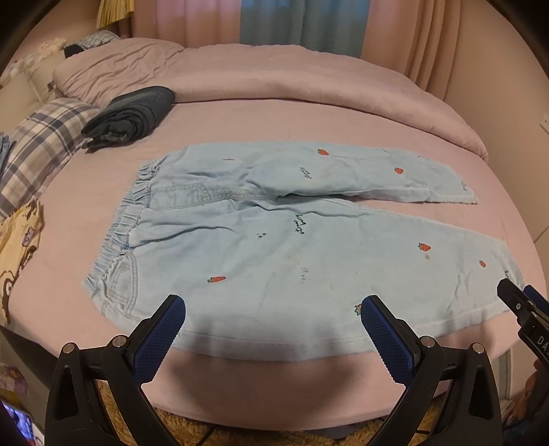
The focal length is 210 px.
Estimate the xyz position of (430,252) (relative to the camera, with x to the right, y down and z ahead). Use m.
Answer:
(0.213, 0.026, 0.235)

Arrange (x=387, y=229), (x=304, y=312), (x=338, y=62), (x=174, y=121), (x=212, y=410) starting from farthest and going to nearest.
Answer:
(x=338, y=62) → (x=174, y=121) → (x=387, y=229) → (x=304, y=312) → (x=212, y=410)

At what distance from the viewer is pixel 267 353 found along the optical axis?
0.162m

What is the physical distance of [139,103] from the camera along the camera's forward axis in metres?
0.351

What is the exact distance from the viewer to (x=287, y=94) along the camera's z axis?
506 mm

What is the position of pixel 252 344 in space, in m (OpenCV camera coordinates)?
(-0.019, 0.095, 0.166)

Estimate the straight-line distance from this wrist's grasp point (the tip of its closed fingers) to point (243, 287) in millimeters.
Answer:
73

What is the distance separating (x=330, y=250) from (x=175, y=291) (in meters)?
0.167

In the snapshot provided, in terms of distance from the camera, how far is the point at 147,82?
1.615 feet

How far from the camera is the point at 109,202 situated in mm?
266

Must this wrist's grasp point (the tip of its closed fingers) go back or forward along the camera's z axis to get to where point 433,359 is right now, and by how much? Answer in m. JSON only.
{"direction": "back", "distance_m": 0.080}

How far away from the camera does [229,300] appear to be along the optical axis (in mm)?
187

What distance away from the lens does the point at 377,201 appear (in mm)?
285

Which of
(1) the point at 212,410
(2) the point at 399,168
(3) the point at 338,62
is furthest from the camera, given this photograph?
(3) the point at 338,62

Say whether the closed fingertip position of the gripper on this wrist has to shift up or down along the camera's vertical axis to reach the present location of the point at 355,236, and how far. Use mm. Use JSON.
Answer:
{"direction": "up", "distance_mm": 32}

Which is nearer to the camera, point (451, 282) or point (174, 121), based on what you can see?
point (451, 282)

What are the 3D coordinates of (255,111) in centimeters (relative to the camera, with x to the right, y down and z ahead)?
(-4.7, -29.8, 45.9)

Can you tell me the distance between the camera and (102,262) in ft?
0.625

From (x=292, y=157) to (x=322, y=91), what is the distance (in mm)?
353

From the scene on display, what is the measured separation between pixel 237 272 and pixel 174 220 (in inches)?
3.99

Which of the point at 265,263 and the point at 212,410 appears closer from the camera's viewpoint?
the point at 212,410

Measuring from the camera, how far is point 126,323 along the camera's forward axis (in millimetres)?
157

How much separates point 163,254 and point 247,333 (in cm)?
12.1

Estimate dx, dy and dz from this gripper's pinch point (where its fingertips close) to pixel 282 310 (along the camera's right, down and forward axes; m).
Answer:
(0.008, 0.036, 0.056)

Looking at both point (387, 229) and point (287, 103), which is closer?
point (387, 229)

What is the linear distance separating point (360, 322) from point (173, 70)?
38.40 inches

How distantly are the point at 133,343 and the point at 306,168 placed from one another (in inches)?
11.00
